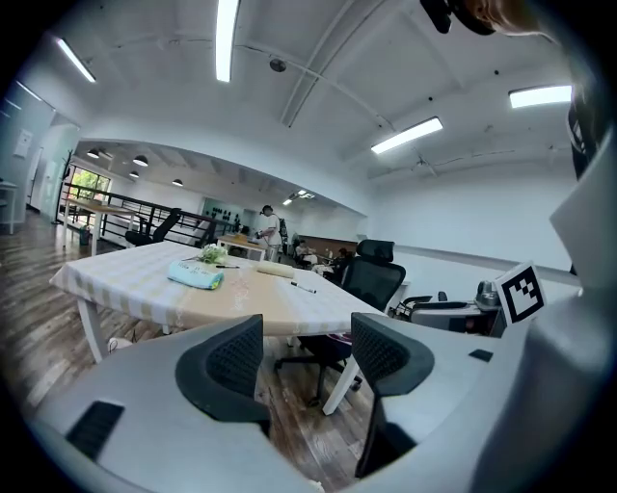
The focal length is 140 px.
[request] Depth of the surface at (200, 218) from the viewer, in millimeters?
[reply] 2518 millimeters.
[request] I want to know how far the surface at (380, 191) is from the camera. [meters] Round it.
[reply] 4.07 meters.
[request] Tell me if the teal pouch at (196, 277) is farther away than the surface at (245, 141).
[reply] No.
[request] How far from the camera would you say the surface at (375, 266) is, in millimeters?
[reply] 1226 millimeters.
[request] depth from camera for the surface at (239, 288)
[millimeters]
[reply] 540 millimeters.
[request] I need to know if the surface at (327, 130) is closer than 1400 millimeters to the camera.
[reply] No.
